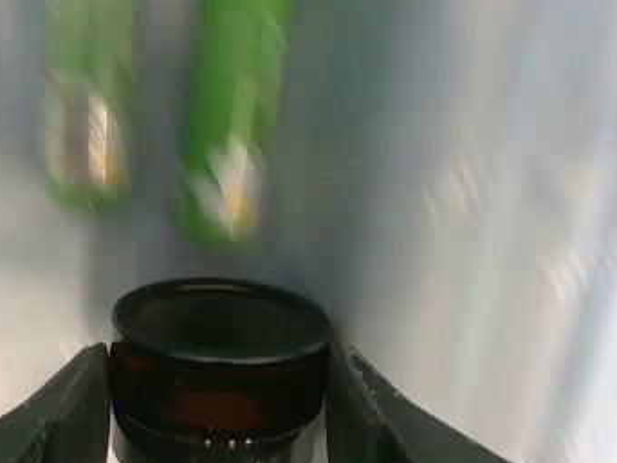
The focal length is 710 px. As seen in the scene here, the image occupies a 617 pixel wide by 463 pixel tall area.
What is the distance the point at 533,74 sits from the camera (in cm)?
15.3

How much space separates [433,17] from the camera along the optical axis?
0.487ft

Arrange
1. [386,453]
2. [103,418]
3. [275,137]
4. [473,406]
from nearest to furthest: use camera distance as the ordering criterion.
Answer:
[386,453] → [103,418] → [275,137] → [473,406]

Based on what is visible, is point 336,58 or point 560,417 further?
point 560,417

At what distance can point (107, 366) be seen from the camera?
130mm

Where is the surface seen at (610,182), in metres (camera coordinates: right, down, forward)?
(0.067, -0.011, 0.167)

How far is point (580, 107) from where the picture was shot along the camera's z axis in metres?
0.158

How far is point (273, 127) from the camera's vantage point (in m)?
0.149

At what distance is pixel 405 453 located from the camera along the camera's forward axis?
0.088 metres

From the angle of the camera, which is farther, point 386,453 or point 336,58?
point 336,58

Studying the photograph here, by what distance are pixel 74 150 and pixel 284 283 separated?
0.178 ft

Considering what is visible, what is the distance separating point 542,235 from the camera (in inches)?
6.45

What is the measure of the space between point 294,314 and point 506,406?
2.39 inches

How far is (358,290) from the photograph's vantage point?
0.527ft

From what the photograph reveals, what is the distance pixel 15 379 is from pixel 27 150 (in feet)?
0.177

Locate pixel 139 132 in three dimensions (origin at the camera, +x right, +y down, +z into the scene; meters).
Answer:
(-0.036, -0.021, 0.149)

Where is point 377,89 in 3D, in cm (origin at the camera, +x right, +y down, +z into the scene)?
(1.4, -2.9, 15.0)

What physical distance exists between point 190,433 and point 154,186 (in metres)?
0.056

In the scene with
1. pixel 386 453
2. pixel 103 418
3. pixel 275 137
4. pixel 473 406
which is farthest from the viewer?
pixel 473 406

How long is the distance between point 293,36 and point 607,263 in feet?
0.295

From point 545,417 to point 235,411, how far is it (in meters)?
0.091

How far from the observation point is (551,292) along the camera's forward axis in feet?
0.555
